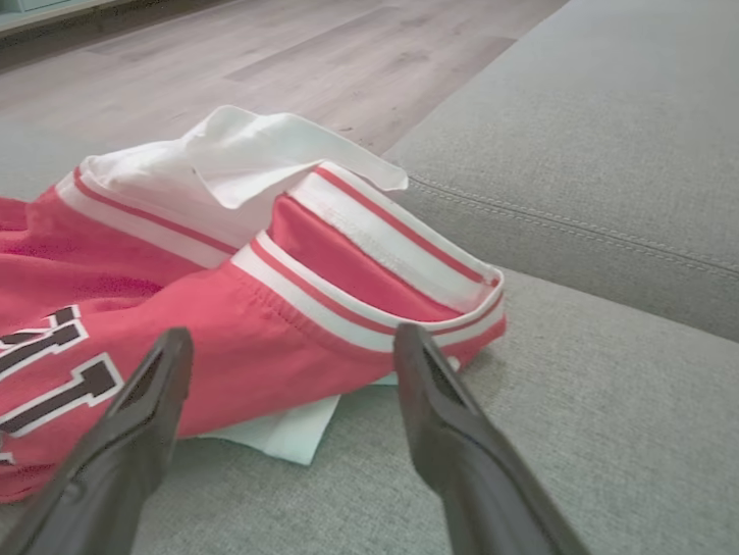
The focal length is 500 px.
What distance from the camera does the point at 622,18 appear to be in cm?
77.3

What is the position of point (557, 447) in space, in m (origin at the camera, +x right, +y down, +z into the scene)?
(0.067, 0.061, 0.191)

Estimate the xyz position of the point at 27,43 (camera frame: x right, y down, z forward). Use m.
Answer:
(-1.431, -0.995, 1.936)

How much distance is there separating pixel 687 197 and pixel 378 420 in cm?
33.5

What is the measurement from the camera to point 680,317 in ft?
1.263

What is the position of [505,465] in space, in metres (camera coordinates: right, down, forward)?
(0.019, 0.027, 0.075)

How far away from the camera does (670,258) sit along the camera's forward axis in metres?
0.389

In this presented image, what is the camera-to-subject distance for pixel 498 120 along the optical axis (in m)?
0.499

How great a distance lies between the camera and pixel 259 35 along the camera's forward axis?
2.060 meters

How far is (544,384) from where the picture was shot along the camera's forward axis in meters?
0.217

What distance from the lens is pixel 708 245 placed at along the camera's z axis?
38.6 centimetres

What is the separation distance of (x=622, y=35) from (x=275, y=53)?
1431mm

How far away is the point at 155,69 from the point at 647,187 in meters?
1.738

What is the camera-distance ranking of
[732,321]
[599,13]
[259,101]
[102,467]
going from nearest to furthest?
[102,467] → [732,321] → [599,13] → [259,101]

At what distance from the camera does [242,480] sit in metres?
0.164

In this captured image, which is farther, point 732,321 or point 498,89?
point 498,89

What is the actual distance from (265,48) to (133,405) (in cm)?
208.0

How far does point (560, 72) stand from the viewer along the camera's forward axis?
0.590 metres

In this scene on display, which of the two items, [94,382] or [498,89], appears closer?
[94,382]

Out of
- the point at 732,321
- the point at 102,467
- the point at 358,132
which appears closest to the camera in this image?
the point at 102,467

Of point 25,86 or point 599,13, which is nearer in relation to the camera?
point 599,13

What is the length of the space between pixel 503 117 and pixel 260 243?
1.260 feet

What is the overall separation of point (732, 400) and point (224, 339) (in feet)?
0.687
